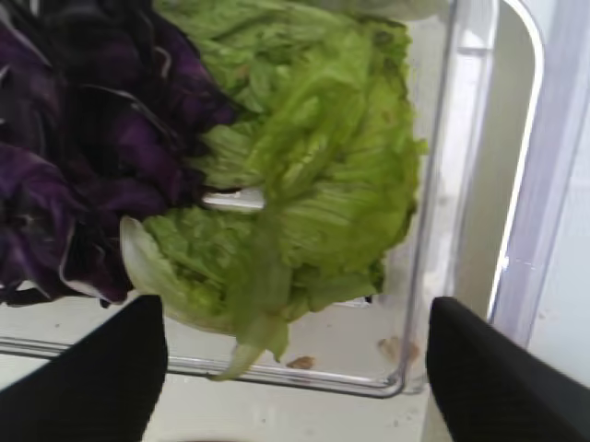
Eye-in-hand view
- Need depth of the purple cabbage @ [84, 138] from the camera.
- That's 16.3 cm.
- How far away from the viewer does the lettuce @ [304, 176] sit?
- 16.7 cm or so.
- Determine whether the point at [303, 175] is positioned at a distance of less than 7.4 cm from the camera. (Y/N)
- N.
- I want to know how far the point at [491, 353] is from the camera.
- About 8.8 cm.
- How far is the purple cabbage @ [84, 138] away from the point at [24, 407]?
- It comes to 11.4 cm.
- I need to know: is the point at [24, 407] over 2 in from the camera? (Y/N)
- Y.
